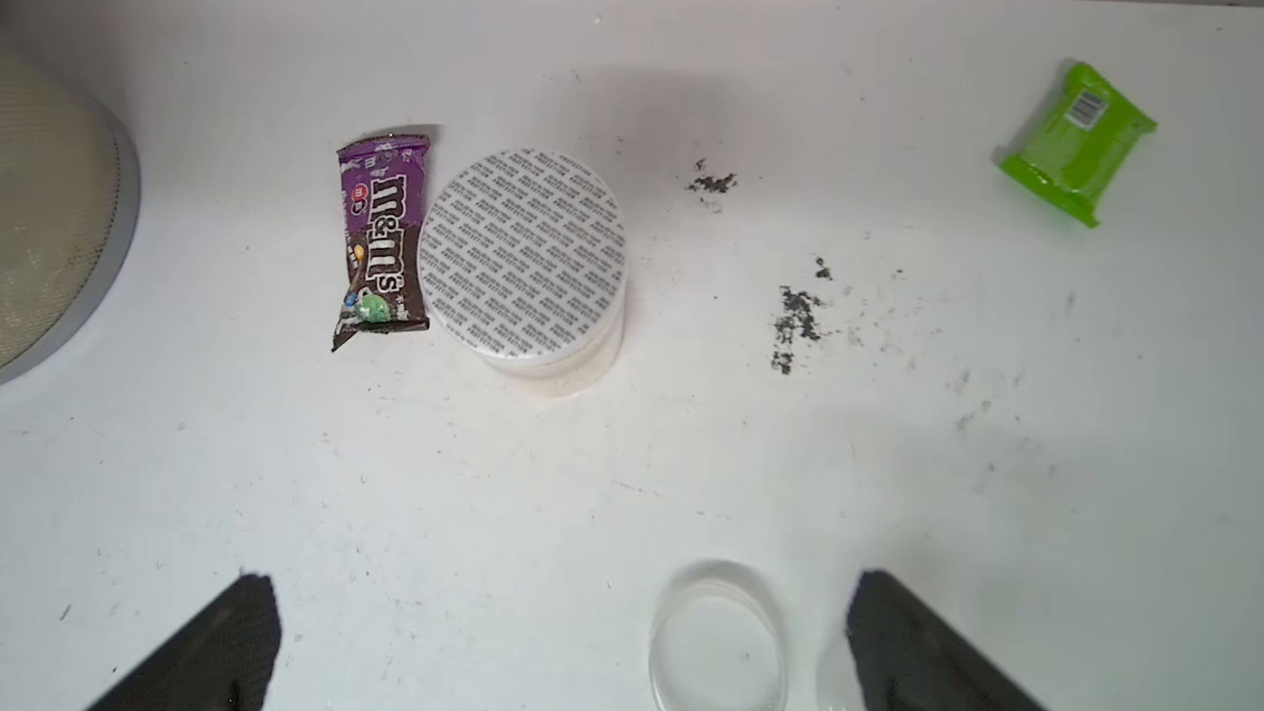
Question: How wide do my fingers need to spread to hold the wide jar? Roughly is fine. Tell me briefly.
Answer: The wide jar: about 0.08 m.

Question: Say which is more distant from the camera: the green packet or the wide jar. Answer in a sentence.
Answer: The green packet is more distant.

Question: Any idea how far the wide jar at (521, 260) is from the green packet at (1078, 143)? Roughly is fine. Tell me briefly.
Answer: 0.33 m or so.

